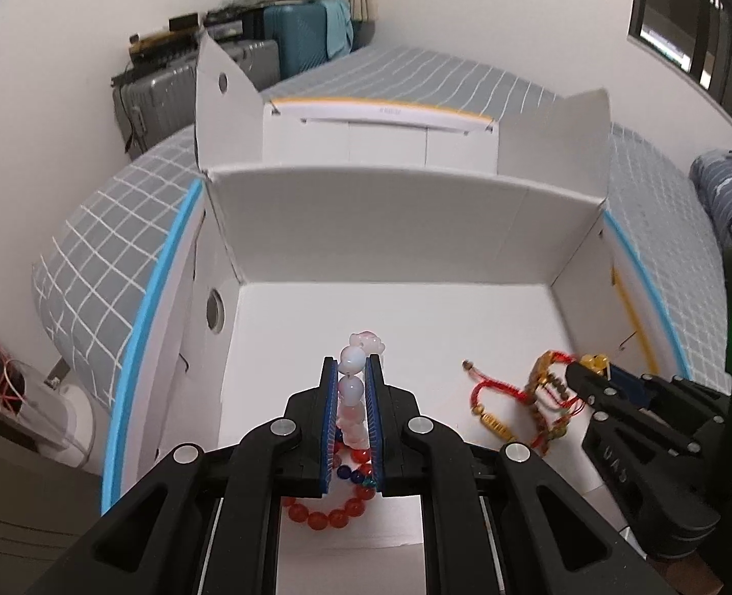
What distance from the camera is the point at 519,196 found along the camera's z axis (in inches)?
8.35

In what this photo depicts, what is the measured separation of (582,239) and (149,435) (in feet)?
1.172

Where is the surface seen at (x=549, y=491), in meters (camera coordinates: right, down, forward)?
(0.040, 0.041, 0.049)

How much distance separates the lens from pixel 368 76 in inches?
29.21

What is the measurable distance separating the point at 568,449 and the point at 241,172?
0.332 metres

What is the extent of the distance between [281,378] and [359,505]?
0.111 m

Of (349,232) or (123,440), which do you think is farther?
(349,232)

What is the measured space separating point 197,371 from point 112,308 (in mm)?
164

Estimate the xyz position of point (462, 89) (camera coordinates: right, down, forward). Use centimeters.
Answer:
(29.3, -60.6, 74.2)

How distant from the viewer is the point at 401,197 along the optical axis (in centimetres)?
21.2

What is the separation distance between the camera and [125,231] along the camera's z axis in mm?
296

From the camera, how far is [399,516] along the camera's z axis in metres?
0.175

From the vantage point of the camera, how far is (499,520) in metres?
0.052

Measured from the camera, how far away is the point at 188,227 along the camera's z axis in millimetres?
160

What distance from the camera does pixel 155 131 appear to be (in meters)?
0.518

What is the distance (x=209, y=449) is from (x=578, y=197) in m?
0.345

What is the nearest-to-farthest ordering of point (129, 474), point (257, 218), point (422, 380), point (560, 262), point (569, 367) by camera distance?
point (129, 474) < point (569, 367) < point (257, 218) < point (422, 380) < point (560, 262)

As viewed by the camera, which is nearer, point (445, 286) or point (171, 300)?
point (171, 300)

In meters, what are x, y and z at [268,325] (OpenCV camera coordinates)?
(-0.081, 0.024, 0.251)

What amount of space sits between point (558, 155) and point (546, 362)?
0.726ft

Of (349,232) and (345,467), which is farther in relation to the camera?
(349,232)

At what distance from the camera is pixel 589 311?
0.796 ft

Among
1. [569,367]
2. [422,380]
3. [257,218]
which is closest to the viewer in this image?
[569,367]
